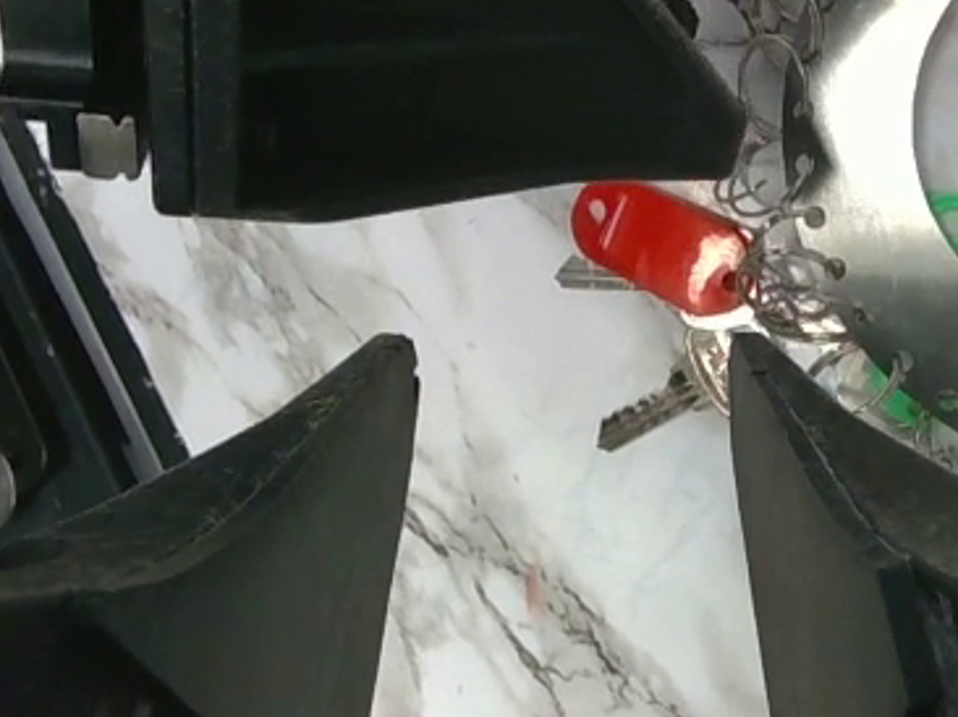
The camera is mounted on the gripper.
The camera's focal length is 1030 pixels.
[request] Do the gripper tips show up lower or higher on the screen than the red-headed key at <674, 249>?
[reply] lower
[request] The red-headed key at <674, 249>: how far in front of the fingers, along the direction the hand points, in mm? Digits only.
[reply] 66
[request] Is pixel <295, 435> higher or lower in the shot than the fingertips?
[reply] lower
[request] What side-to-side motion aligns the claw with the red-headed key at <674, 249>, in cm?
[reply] right 2.1
